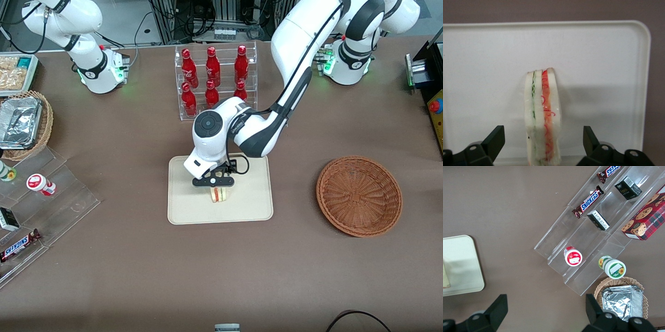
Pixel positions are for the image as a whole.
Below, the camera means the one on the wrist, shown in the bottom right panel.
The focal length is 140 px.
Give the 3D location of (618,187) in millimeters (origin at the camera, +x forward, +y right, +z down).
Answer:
(455, 204, -199)

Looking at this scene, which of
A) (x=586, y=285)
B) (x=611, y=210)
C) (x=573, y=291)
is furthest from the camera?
(x=573, y=291)

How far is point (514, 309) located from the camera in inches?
25.40

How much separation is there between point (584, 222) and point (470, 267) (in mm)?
527

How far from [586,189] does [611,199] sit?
0.355 feet

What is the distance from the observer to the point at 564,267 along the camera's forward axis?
599 millimetres

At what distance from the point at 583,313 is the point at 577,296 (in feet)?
0.32

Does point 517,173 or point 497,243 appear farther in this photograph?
point 497,243

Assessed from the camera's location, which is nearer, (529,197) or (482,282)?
(529,197)

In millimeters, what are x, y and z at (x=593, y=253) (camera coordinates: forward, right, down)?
(536, 146, 21)

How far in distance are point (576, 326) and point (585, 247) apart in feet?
1.30

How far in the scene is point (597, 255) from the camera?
496mm

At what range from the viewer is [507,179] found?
0.55 meters

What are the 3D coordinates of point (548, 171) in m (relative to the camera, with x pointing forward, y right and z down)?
(0.545, -0.030, -0.302)

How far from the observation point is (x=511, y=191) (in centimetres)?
55.5

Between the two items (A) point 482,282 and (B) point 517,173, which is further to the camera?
(A) point 482,282

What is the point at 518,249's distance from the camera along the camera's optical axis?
59.8 cm

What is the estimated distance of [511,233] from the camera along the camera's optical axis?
58.6 centimetres

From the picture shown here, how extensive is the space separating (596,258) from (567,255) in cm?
14.7

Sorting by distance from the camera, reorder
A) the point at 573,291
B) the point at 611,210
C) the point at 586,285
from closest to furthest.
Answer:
the point at 586,285 → the point at 611,210 → the point at 573,291

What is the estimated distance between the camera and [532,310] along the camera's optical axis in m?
0.65

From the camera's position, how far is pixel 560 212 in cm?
57.5

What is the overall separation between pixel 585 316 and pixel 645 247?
42.6 cm
